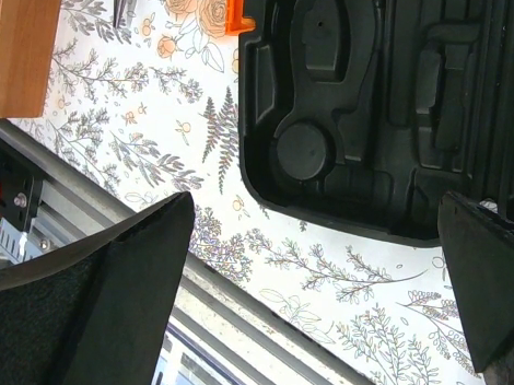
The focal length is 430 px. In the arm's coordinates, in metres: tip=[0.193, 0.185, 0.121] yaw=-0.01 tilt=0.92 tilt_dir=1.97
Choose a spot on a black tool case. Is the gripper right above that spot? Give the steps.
Black tool case: at (457, 36)
Spot straight below the gripper: (406, 169)
Offset right in the picture ≈ 0.030 m
Offset up in the picture ≈ 0.069 m
Picture right, in the arm's axes = (cos(yaw), sin(yaw)) = (cos(-0.01), sin(-0.01)) = (1.000, -0.010)
Picture up, in the arm's axes = (-sin(yaw), cos(yaw)) = (0.010, 1.000)
Move = offset right × picture right + offset up × picture up = 0.030 × (1.000, -0.010) + 0.069 × (0.010, 1.000) = (0.031, 0.069) m
New position = tip + move = (0.193, 0.185) + (0.031, 0.069) = (0.224, 0.254) m
Length of the move = √(0.031² + 0.069²) = 0.076 m
Lined up (within 0.02 m)? 0.076 ≥ 0.02, so no
